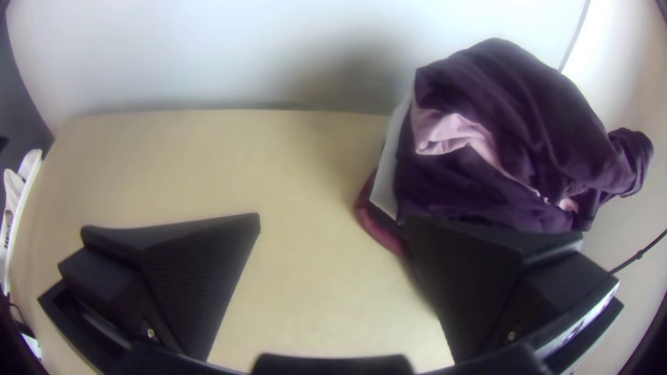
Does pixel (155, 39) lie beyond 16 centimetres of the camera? yep
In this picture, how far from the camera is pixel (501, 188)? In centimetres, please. It's 16.2 centimetres away.
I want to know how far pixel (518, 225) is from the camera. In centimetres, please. Pixel (518, 225) sits about 14.1 centimetres away.
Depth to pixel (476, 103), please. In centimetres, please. 17.3 centimetres.
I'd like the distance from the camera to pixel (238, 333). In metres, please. It's roughly 0.196 metres from the lens.
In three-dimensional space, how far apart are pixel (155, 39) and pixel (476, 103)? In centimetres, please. Close to 62.6 centimetres.
